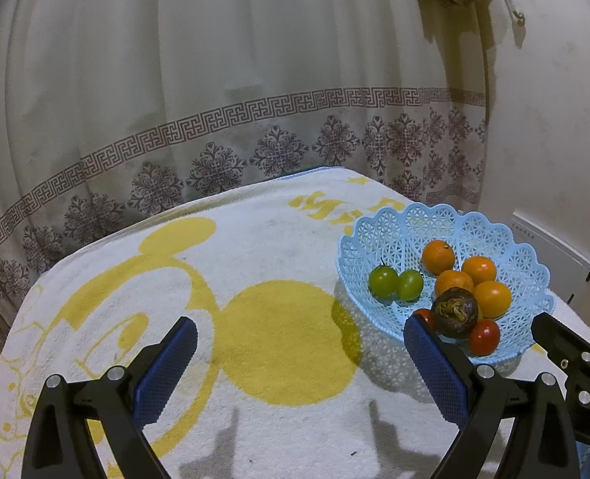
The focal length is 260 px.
What depth would a depth sensor at the camera report for pixel (260, 349)? Roughly is fine. Reply in plain English.
Answer:
The camera is 0.23 m from pixel (260, 349).
For this photo, is pixel (227, 140) or pixel (512, 338) closer to the camera? Reply in plain English.
Answer:
It looks like pixel (512, 338) is nearer.
Which is closest to the camera between pixel (356, 80) and pixel (266, 399)? Reply in plain English.
Answer:
Pixel (266, 399).
how about pixel (453, 147), is it farther than 0.5 m from the camera
(Y/N)
Answer:
Y.
What's the distance from my viewpoint to pixel (324, 280)? Roughly is fine. Reply in plain English.
Answer:
The camera is 0.29 m from pixel (324, 280).
